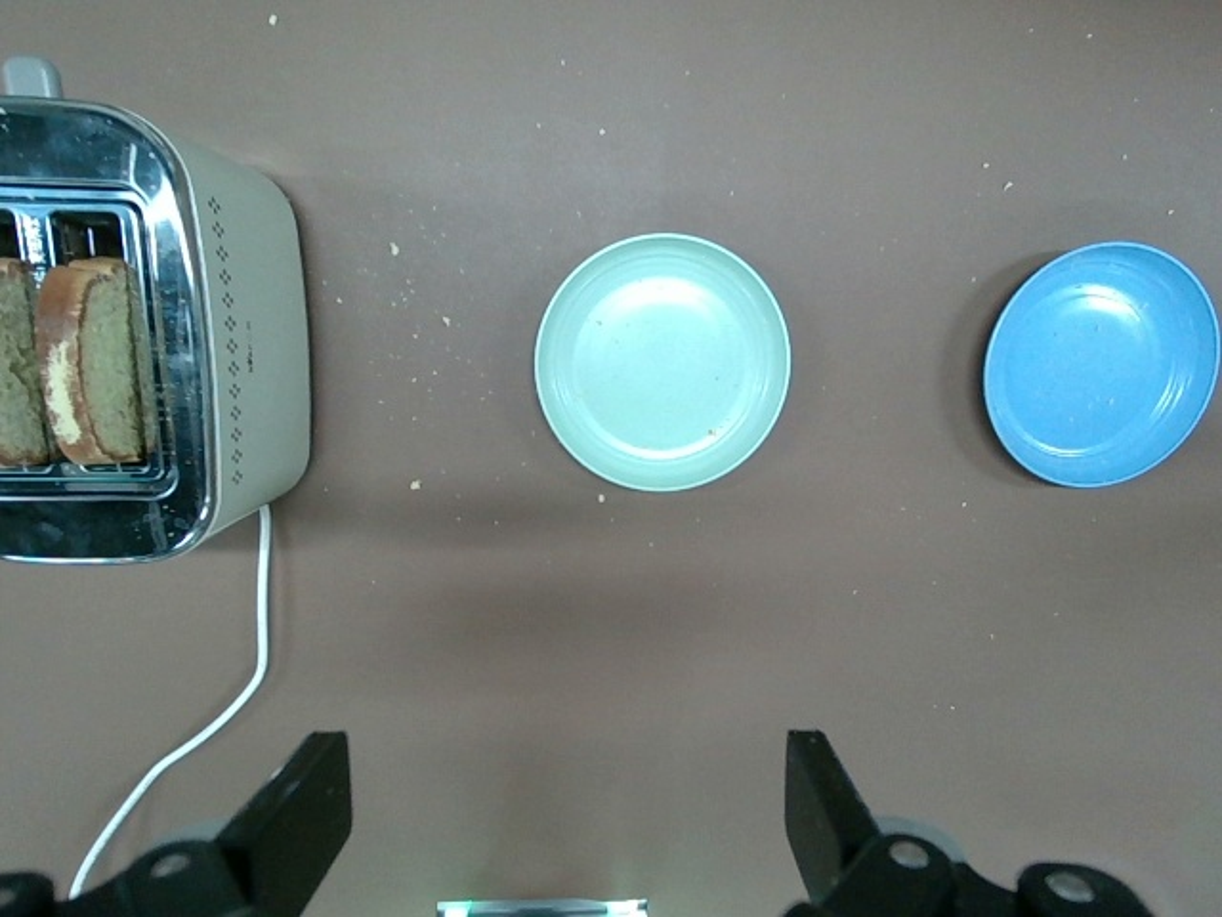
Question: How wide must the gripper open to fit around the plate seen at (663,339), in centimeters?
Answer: 19.8

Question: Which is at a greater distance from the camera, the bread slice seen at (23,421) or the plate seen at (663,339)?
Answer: plate

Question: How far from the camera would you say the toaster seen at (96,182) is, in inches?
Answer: 14.9

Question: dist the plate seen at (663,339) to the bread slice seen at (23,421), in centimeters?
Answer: 41.1

